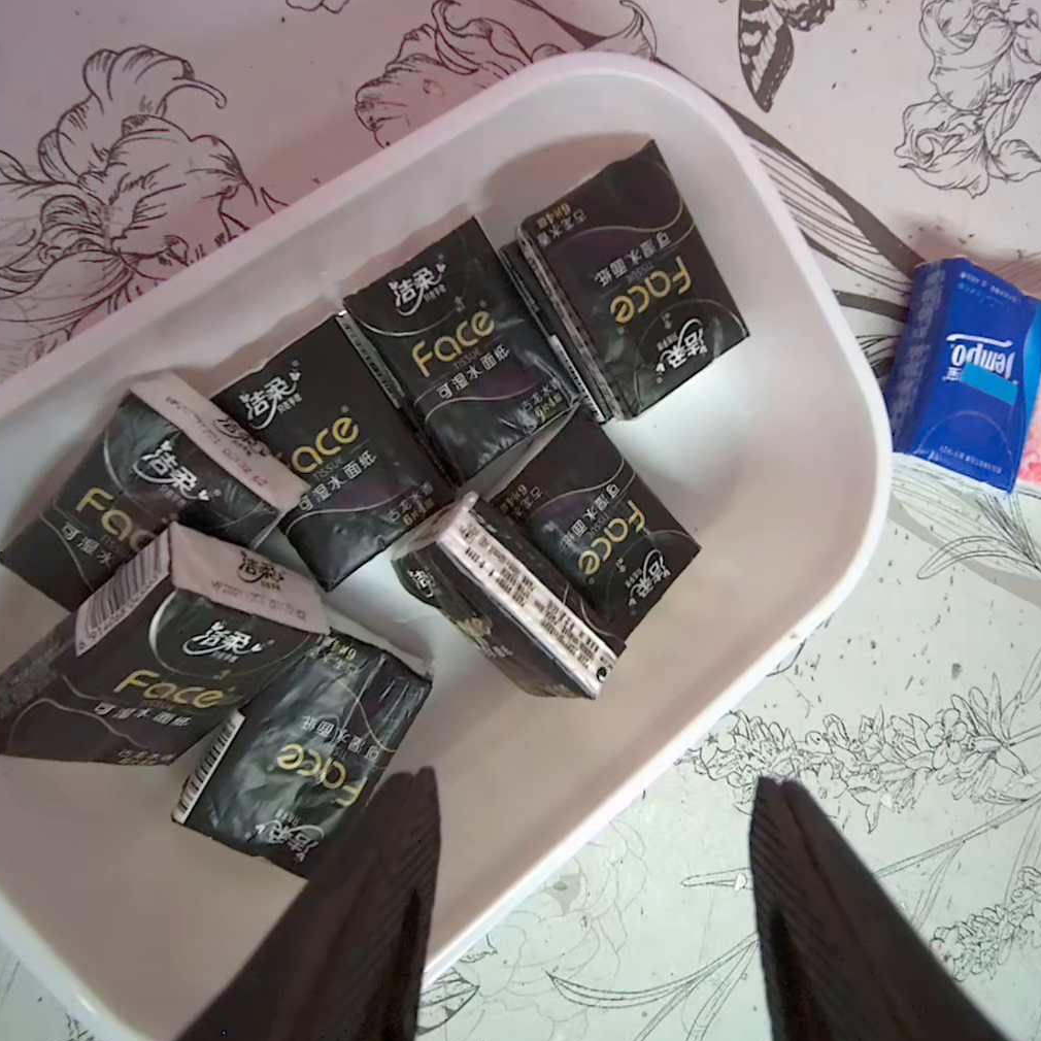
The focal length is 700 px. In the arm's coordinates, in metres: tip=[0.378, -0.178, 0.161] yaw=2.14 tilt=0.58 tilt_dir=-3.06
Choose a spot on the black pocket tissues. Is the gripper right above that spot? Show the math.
Black pocket tissues: pixel (455, 353)
Going straight down, the gripper lands at: (492, 632)
Error right in the image ≈ -0.009 m
Error up in the image ≈ 0.075 m
Image right, in the arm's axes = (cos(yaw), sin(yaw)) = (cos(2.14), sin(2.14)) = (-0.539, 0.842)
Image up, in the arm's axes = (-sin(yaw), cos(yaw)) = (-0.842, -0.539)
Move = error right × image right + error up × image up = -0.009 × (-0.539, 0.842) + 0.075 × (-0.842, -0.539) = (-0.058, -0.048) m
Goal = tip + move = (0.378, -0.178) + (-0.058, -0.048) = (0.320, -0.226) m
Distance to move = √((-0.058)² + (-0.048)²) = 0.075 m
Lined up (within 0.02 m)? 0.075 ≥ 0.02, so no
